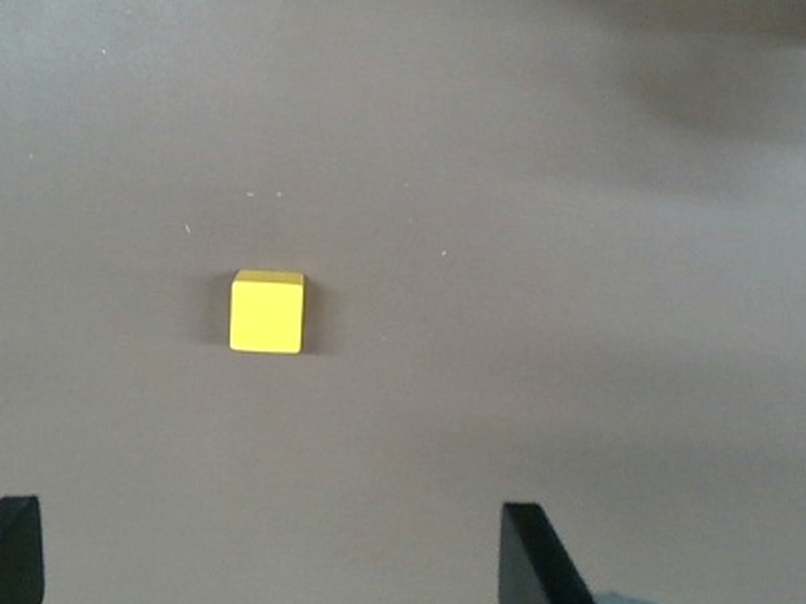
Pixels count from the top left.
**Question:** is the gripper right of the small bright yellow cube
Reply YES or NO.
**Answer:** YES

**Question:** how far ahead along the gripper direction is the small bright yellow cube
Reply in plain English.
**Answer:** Estimated 380 mm.

